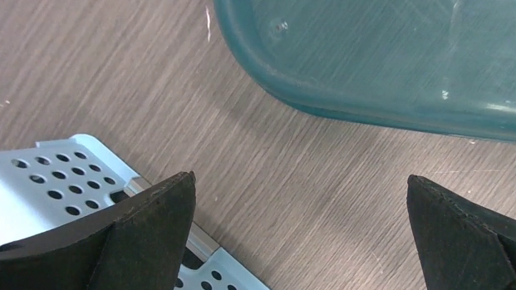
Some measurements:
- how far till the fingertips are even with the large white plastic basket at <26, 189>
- 23 mm in the pointing direction.
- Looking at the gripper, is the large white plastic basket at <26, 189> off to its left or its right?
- Left, judging by the image.
